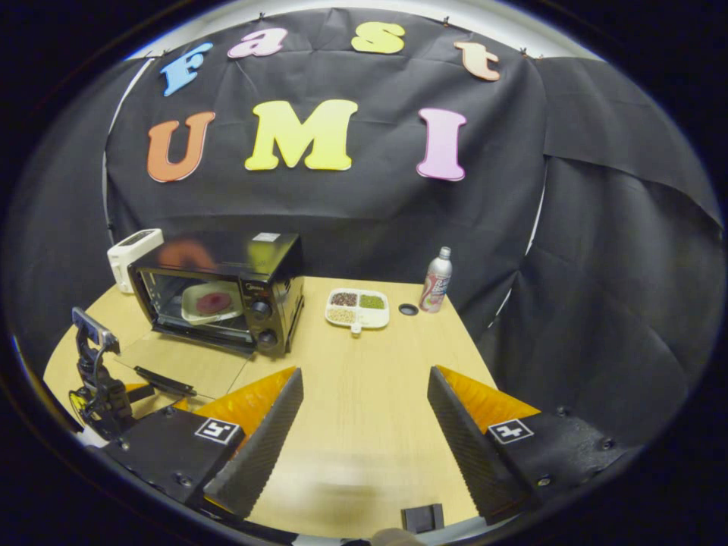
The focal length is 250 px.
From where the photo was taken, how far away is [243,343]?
1.372ft

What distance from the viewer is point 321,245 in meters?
0.822

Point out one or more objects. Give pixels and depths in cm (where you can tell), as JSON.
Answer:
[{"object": "drink bottle", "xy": [437, 280], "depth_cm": 60.3}, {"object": "wooden table", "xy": [361, 394], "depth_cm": 37.2}, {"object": "small dark cap", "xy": [408, 309], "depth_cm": 64.6}, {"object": "oven", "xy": [217, 296]}]

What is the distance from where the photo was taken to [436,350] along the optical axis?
1.625 ft

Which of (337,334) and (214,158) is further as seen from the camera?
(214,158)

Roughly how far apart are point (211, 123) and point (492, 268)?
1.241 metres

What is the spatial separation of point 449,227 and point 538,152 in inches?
21.02

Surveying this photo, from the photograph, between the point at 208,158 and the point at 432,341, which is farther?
the point at 208,158

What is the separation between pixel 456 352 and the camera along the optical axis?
0.495 metres

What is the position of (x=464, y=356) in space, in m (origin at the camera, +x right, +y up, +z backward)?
(0.224, -0.210, -0.481)

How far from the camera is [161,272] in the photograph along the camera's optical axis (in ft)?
1.134

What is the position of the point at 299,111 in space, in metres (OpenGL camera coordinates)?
(-0.208, 0.594, -0.604)

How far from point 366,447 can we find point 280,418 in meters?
0.274

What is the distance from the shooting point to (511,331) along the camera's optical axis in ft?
2.754

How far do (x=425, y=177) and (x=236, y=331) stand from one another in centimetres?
72.4

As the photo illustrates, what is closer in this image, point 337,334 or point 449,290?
point 337,334

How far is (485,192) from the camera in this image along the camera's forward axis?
2.411ft

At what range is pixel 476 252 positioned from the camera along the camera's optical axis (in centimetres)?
83.3
